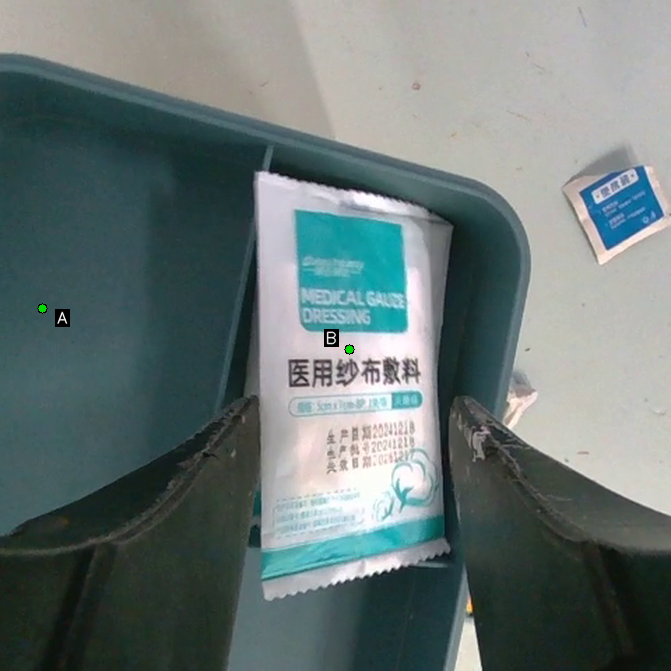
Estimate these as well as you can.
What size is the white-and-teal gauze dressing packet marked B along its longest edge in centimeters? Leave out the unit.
10.4
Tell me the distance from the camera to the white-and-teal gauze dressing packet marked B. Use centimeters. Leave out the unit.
16.3
